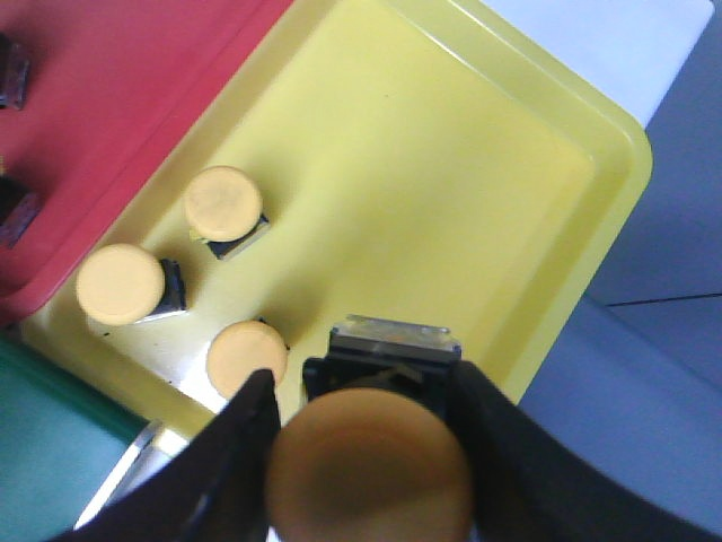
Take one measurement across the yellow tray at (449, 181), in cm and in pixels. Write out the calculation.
Actual size: about 24.8 cm
Opposite edges: (199, 119), (523, 392)
Size in pixels = sqrt((523 - 199)^2 + (392 - 119)^2) = 424 px
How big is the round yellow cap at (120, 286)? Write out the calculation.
Actual size: about 3.8 cm
Opposite edges: (120, 244), (120, 324)
Size in pixels = 324 - 244 = 80 px
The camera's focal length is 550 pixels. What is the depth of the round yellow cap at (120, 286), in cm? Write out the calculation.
Distance = focal length * actual size / size in pixels = 550 * 3.8 / 80 = 26.1 cm
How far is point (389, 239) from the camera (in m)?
0.36
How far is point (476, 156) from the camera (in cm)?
37.5
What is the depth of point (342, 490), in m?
0.09
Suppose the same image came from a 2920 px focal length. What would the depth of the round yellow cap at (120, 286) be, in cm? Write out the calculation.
Distance = focal length * actual size / size in pixels = 2920 * 3.8 / 80 = 138.7 cm
